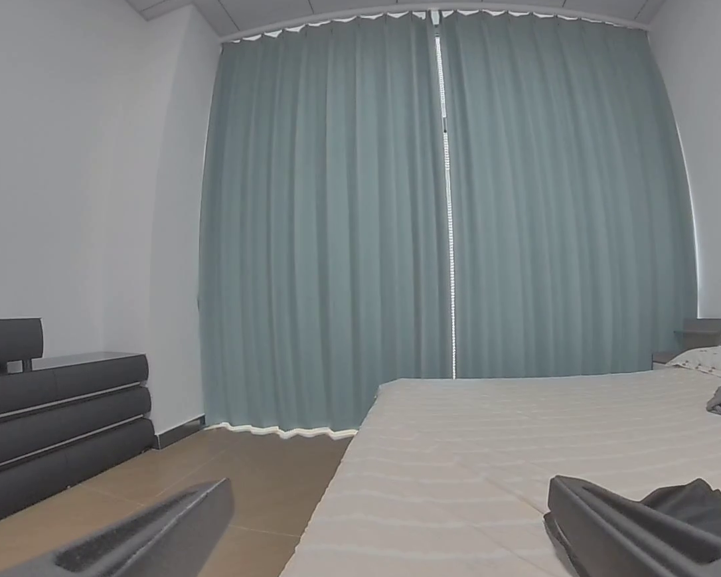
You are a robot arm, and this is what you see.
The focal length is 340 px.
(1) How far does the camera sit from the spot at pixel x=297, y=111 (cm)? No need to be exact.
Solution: 220 cm.
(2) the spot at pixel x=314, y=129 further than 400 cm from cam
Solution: No.
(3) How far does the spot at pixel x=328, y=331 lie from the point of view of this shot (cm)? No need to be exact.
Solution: 205 cm.
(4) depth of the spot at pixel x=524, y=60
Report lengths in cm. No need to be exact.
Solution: 195 cm.
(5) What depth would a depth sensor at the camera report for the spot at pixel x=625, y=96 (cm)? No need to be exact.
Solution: 180 cm.
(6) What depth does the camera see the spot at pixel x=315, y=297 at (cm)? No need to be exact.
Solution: 208 cm.
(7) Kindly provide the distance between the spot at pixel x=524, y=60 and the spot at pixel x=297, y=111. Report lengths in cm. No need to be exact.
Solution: 157 cm.
